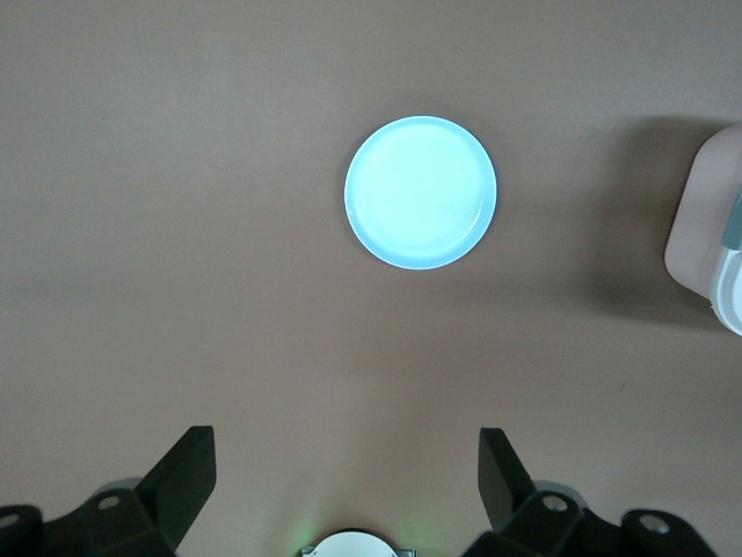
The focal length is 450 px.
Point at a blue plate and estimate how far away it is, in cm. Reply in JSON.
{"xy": [421, 182], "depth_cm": 55.7}
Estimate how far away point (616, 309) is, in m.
0.595
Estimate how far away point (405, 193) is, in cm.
56.1
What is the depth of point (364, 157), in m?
0.547
